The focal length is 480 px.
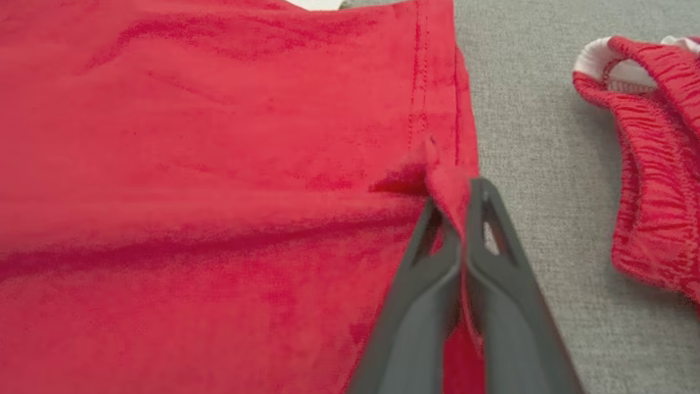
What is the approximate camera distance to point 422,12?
0.21m

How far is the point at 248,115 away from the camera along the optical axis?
7.20 inches

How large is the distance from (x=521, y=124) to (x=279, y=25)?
4.32 inches

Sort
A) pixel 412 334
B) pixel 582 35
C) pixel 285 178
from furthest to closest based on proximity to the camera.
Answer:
1. pixel 582 35
2. pixel 285 178
3. pixel 412 334

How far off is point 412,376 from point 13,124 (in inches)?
7.09

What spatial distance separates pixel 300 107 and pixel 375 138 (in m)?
0.03

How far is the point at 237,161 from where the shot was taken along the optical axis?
0.17 m

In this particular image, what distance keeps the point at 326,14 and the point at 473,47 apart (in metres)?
0.07

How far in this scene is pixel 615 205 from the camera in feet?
0.52

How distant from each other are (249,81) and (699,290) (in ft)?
0.55

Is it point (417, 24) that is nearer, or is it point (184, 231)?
point (184, 231)

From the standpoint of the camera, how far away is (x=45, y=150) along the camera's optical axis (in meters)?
0.18

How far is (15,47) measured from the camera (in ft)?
0.70

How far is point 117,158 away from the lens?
6.89 inches

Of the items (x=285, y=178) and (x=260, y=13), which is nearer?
(x=285, y=178)

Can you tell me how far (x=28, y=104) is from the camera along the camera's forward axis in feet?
0.63

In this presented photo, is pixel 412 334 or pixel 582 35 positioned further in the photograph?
pixel 582 35

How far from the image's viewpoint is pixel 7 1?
0.728 feet

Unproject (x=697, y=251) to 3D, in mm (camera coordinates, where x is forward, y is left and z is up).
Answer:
(114, -90, -15)

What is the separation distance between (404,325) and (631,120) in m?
0.12

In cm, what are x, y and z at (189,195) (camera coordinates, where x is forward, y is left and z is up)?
(15.5, 4.6, 0.1)

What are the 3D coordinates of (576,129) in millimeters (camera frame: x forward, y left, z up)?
(181, -90, 27)

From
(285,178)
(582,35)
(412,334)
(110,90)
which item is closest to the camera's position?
(412,334)
